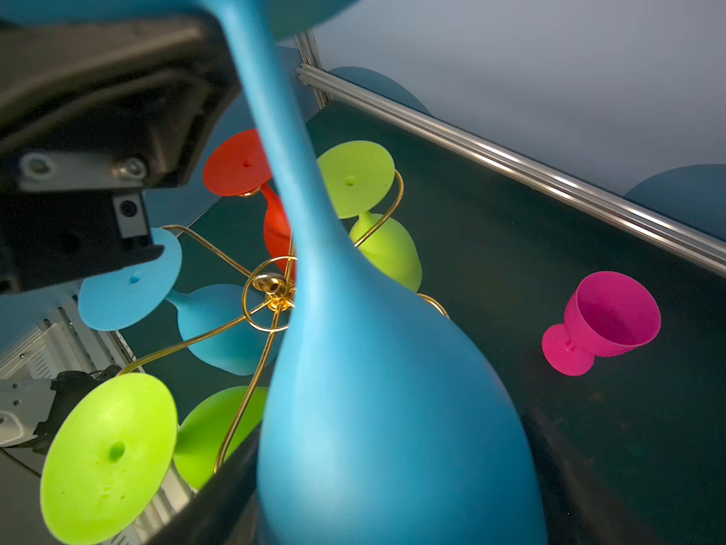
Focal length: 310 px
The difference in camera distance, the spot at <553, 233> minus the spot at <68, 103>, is 19 in.
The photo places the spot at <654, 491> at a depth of 15 in.
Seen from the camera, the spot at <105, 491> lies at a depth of 7 in.
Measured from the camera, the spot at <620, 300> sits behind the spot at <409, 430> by 11 in.
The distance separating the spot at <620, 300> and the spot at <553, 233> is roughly 9 in.
